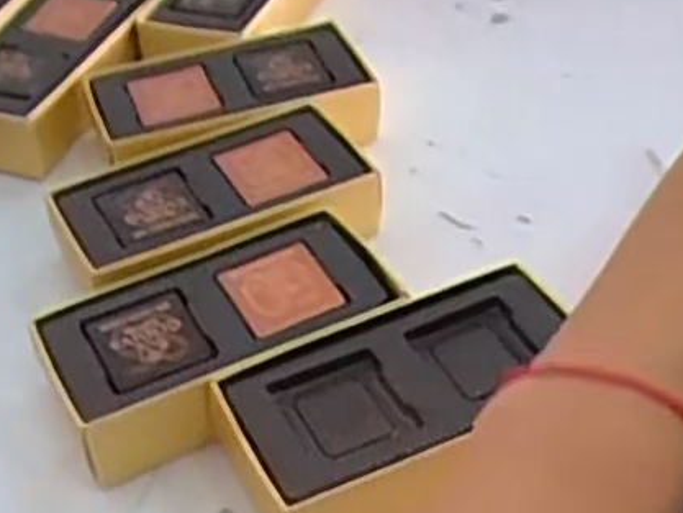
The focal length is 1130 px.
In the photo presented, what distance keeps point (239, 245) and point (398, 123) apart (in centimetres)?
13.1

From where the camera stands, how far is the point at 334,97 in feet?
1.505

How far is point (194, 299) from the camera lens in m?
0.379

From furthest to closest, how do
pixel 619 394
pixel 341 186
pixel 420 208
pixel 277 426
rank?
pixel 420 208 > pixel 341 186 > pixel 277 426 > pixel 619 394

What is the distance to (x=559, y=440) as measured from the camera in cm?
26.1

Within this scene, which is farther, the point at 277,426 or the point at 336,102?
the point at 336,102

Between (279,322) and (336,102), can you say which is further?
(336,102)

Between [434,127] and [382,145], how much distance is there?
0.027m

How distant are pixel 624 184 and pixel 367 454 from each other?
0.189 m

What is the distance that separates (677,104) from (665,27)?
0.202ft

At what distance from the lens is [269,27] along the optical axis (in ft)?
1.641

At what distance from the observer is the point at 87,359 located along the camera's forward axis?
36.0 cm

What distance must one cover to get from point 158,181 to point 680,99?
9.62 inches

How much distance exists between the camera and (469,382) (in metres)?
0.354

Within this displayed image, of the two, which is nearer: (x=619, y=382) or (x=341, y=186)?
(x=619, y=382)

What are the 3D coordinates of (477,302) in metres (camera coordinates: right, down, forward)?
(0.044, 0.015, 0.372)

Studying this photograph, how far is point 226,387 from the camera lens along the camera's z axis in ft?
1.132

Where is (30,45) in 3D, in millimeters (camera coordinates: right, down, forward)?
(-140, -95, 501)

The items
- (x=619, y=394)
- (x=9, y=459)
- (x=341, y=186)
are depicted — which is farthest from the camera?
(x=341, y=186)

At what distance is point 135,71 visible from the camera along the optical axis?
1.570 feet

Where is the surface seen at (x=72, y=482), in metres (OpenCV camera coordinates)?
(-0.087, 0.073, 0.363)

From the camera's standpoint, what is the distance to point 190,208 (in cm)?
41.1

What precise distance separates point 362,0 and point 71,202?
218 millimetres
